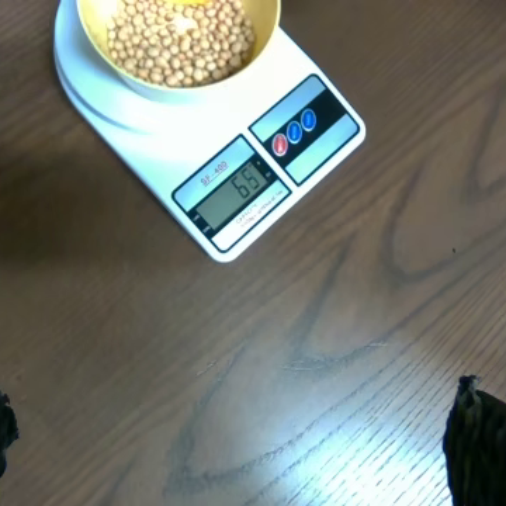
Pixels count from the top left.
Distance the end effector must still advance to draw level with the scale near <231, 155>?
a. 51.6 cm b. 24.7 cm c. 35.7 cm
b
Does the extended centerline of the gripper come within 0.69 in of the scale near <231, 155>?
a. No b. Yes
b
